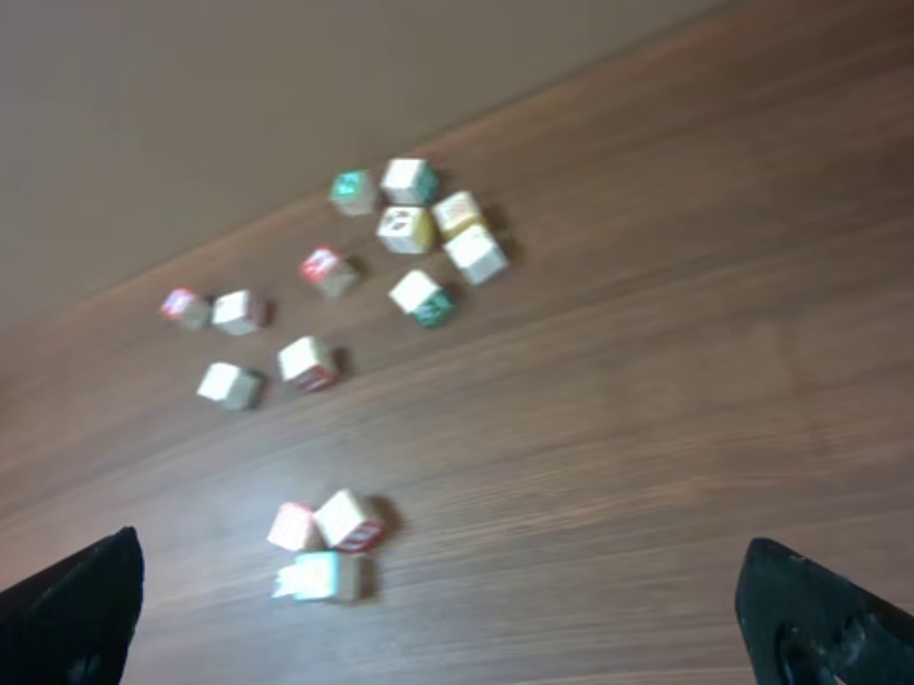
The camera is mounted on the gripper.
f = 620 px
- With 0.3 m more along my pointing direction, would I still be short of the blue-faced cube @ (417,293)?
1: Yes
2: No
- 1
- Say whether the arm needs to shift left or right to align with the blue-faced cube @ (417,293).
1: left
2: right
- 1
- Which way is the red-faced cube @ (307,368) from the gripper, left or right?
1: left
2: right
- 1
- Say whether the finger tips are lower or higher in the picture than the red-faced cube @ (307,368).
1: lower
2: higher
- 1
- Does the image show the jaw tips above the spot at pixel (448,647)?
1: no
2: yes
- 2
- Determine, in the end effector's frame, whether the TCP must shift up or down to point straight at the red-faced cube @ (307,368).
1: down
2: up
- 1
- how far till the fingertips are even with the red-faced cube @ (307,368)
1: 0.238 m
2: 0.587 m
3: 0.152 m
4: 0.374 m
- 4
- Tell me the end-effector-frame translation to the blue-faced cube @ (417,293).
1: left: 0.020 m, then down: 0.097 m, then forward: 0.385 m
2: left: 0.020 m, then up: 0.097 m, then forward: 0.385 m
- 1
